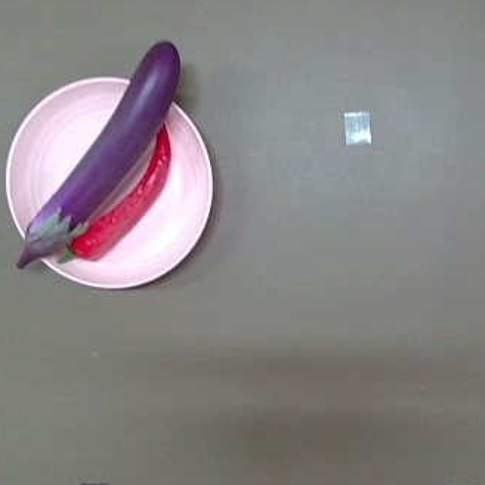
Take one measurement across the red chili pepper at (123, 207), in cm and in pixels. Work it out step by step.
Real span ≈ 13.4 cm
Endpoints: (84, 257), (170, 148)
Span in the image = √((170 - 84)² + (257 - 148)²) = 139 px
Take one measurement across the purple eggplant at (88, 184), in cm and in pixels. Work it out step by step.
Real span ≈ 22.7 cm
Endpoints: (39, 258), (178, 54)
Span in the image = √((178 - 39)² + (258 - 54)²) = 247 px
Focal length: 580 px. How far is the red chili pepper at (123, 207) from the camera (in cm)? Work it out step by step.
Distance from the camera = focal length × real span / span in the image = 580 × 13.4 / 139 = 55.9 cm
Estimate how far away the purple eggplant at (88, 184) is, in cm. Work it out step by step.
Distance from the camera = focal length × real span / span in the image = 580 × 22.7 / 247 = 53.3 cm
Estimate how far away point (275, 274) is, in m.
0.575
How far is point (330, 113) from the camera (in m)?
0.560
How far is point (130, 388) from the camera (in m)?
0.589
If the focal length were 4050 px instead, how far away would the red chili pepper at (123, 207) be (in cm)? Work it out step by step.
Distance from the camera = focal length × real span / span in the image = 4050 × 13.4 / 139 = 390.4 cm
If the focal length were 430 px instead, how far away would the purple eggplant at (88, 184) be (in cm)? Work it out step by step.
Distance from the camera = focal length × real span / span in the image = 430 × 22.7 / 247 = 39.5 cm
